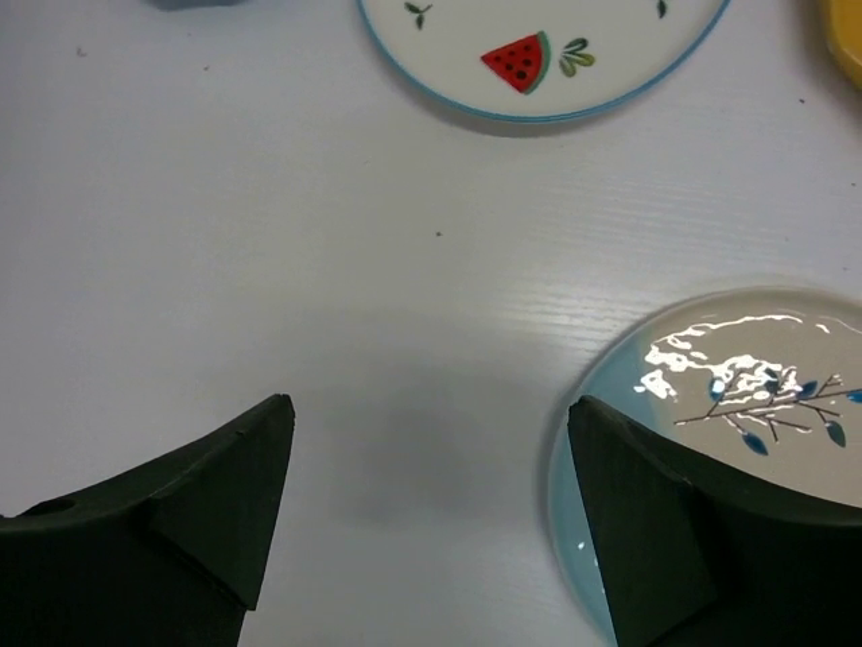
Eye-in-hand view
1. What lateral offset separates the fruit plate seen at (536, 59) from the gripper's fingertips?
right: 5.6 cm
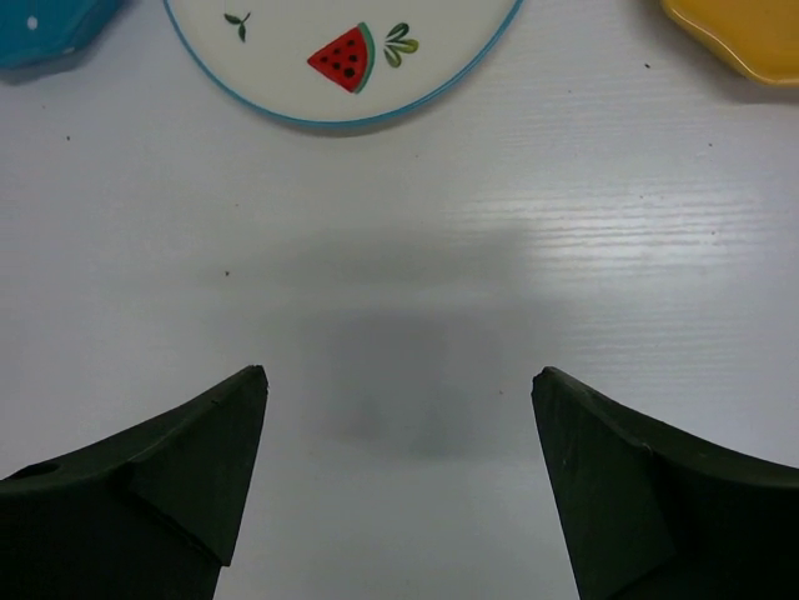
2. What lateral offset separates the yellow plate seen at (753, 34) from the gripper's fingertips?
right: 15.7 cm
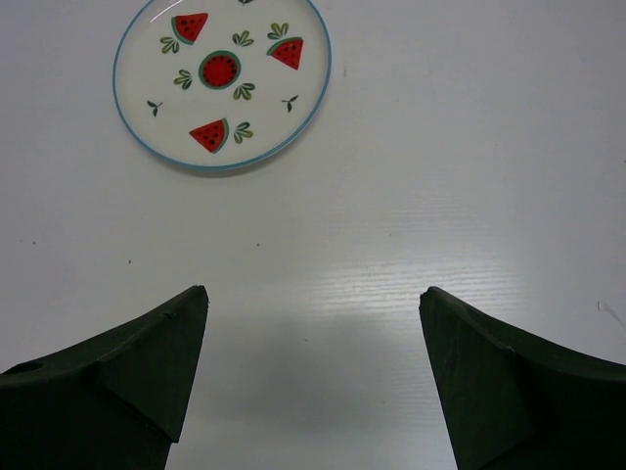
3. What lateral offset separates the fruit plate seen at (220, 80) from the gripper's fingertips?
left: 9.2 cm
